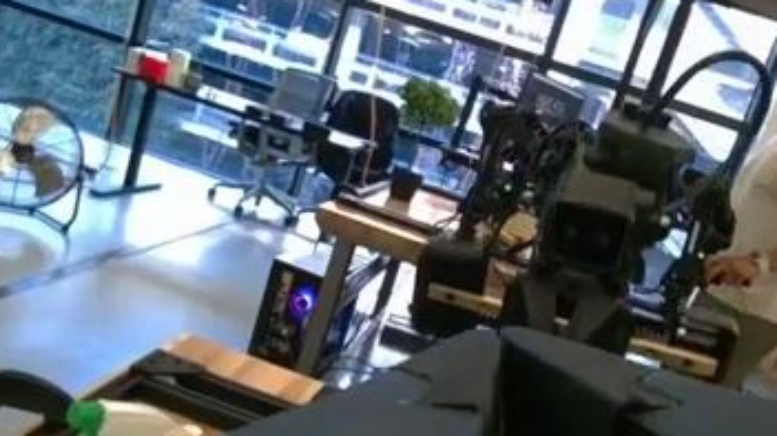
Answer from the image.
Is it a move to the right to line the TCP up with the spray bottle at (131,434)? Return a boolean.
false
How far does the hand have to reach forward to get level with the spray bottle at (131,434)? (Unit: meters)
0.246 m
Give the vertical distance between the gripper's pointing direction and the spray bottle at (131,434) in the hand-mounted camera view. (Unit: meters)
0.188 m down
